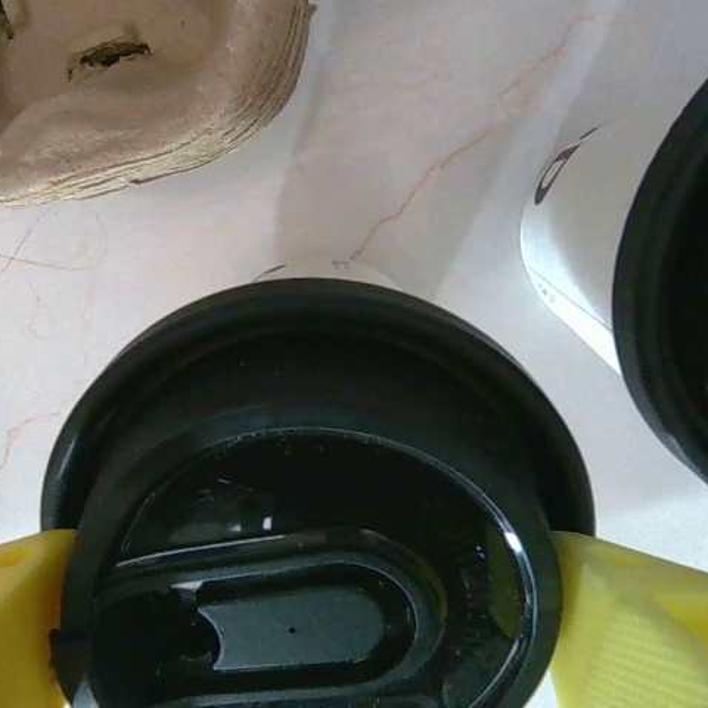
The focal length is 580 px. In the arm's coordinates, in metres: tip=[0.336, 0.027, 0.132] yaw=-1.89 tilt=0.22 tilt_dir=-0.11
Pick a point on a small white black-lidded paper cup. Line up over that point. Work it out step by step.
Small white black-lidded paper cup: pixel (323, 384)
Going straight down, the gripper lands at: (313, 561)
Gap right in the image: about 0.002 m
Gap up in the image: about 0.034 m
Image right, in the arm's axes = (cos(yaw), sin(yaw)) = (cos(-1.89), sin(-1.89)) = (-0.314, -0.949)
Image up, in the arm's axes = (-sin(yaw), cos(yaw)) = (0.949, -0.314)
Move = gap right * image right + gap up * image up = 0.002 * (-0.314, -0.949) + 0.034 * (0.949, -0.314) = (0.032, -0.013) m
Goal = tip + move = (0.336, 0.027) + (0.032, -0.013) = (0.368, 0.014) m
Length of the move = sqrt(0.032^2 + (-0.013)^2) = 0.035 m
Already lined up (within 0.02 m)? 0.035 >= 0.02, so no
